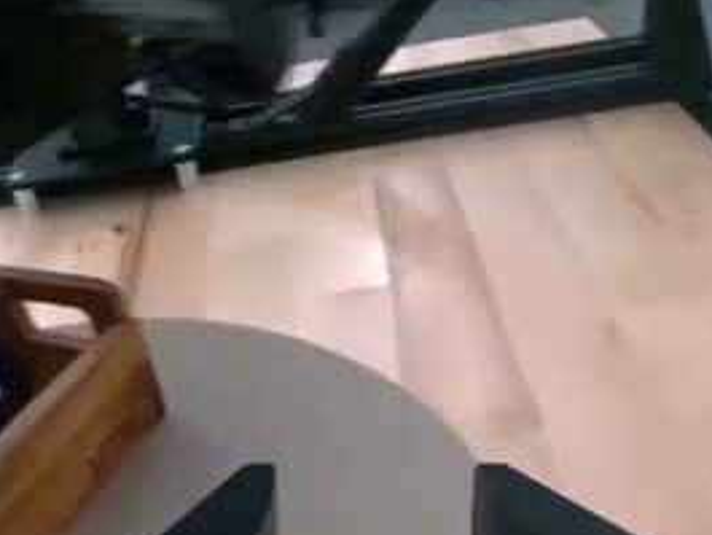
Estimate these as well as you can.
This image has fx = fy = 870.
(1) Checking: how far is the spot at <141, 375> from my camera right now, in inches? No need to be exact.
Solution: 13 in.
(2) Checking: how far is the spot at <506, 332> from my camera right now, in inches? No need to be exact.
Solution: 15 in.
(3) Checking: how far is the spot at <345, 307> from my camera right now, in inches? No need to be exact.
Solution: 16 in.
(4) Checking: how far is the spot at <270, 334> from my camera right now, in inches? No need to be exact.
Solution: 16 in.
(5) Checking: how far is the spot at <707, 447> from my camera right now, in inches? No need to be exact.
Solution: 12 in.
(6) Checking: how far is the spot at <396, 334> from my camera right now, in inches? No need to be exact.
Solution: 15 in.
